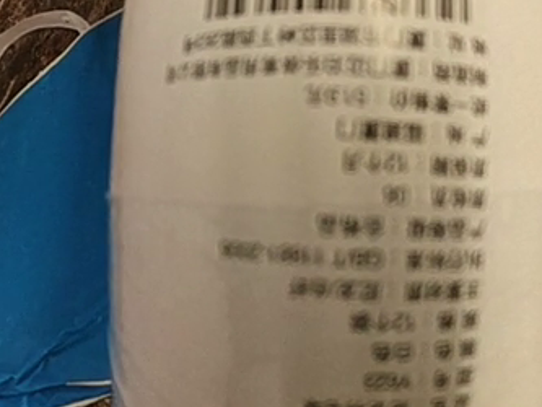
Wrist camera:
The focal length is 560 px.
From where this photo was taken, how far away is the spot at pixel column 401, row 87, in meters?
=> approximately 0.043 meters
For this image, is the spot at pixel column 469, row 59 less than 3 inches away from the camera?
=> yep
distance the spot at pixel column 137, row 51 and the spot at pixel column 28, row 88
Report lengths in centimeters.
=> approximately 32.6 centimeters
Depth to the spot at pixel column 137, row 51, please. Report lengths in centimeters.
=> approximately 5.2 centimeters
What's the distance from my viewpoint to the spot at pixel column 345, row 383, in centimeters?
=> approximately 4.5 centimeters
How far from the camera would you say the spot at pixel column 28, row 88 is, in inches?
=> approximately 13.3 inches
